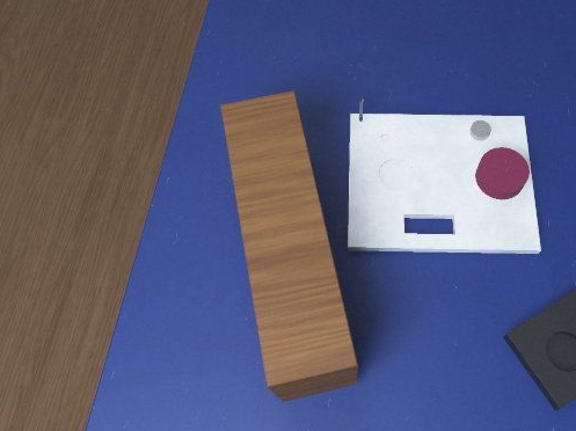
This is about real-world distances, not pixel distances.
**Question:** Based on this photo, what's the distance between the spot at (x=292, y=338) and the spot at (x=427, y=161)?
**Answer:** 11 inches

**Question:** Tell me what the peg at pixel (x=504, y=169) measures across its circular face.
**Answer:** 2 inches

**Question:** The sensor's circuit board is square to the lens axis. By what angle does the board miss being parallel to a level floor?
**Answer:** 23 deg

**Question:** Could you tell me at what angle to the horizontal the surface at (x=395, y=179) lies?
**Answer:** 0 deg

